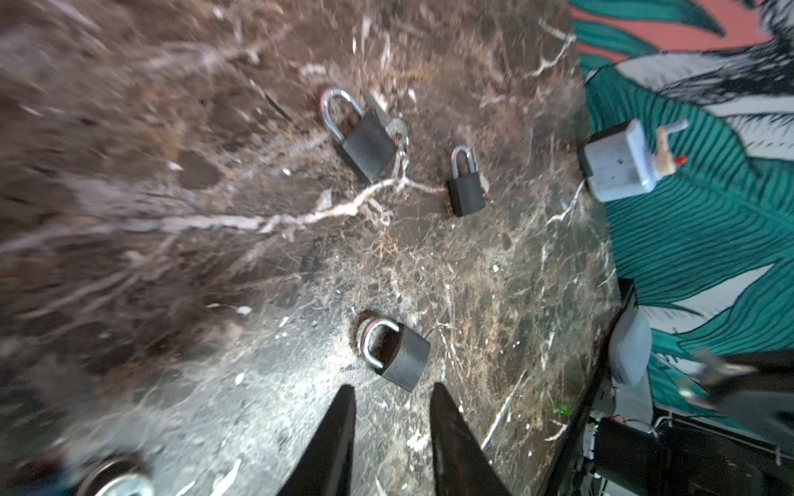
vertical offset, wrist-cam image, gripper line to the small black padlock at (368,149)
(A) 2 inches up (B) 2 inches down
(A)
Robot, how far are your fingertips from the small grey padlock at (406,352)?
(A) 3 inches (B) 2 inches
(A)
What is the remaining forward travel for the fingers to reach the small black padlock at (368,149)?
(A) 4 inches (B) 6 inches
(A)
